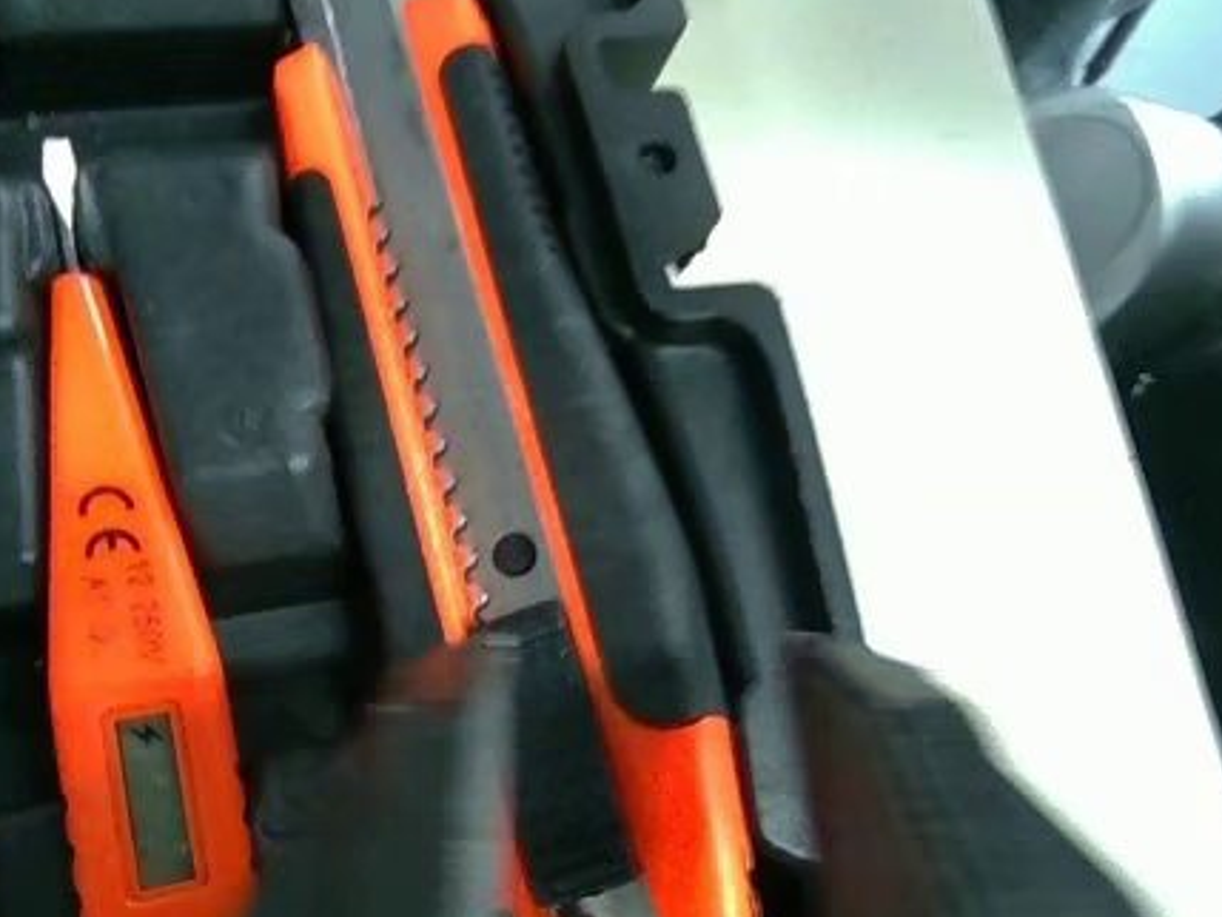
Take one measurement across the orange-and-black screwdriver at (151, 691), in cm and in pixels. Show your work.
Actual size: about 1.8 cm
Opposite edges: (52, 706), (227, 681)
Size in the image = sqrt((227 - 52)^2 + (706 - 681)^2) = 177 px
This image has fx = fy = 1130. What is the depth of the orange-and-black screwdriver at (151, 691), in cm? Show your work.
Depth = focal length * actual size / size in the image = 1130 * 1.8 / 177 = 11.5 cm
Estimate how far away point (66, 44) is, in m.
0.141
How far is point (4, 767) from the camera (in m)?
0.122
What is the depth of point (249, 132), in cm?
15.2
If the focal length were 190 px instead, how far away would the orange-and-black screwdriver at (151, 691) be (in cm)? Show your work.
Depth = focal length * actual size / size in the image = 190 * 1.8 / 177 = 1.9 cm
